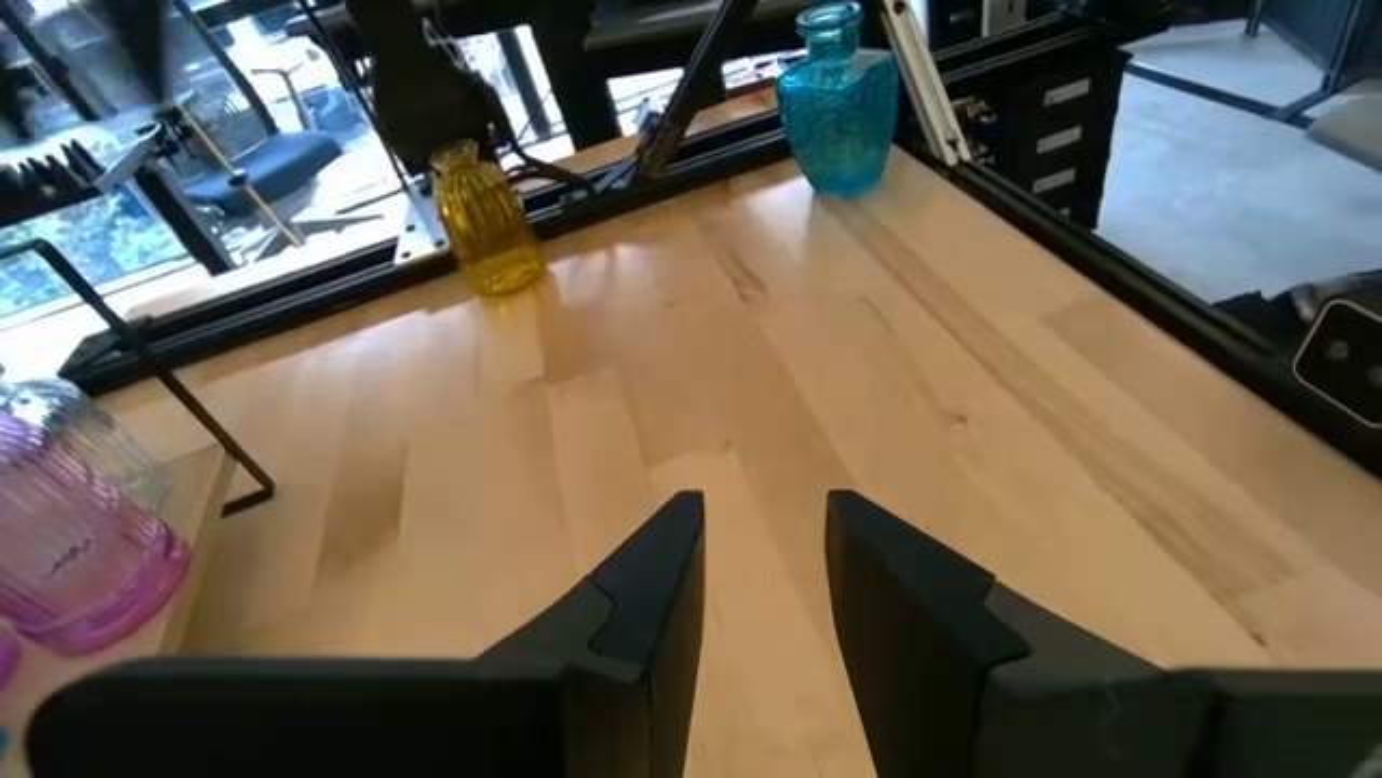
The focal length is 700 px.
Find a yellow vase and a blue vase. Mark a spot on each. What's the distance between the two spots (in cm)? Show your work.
Yellow vase: pixel (497, 249), depth ≈ 52.3 cm
Blue vase: pixel (836, 89), depth ≈ 48.4 cm
Offset in the image plane ≈ 26.7 cm
Depth offset = 52.3 − 48.4 = 3.9 cm
Total distance = √(offset in the image plane² + depth offset²) = √(26.7² + 3.9²) = 27.0 cm
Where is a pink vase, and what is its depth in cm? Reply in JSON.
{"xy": [93, 554], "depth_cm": 29.3}
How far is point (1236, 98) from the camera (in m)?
2.063
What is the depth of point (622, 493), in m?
0.366
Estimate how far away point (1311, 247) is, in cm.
153.1
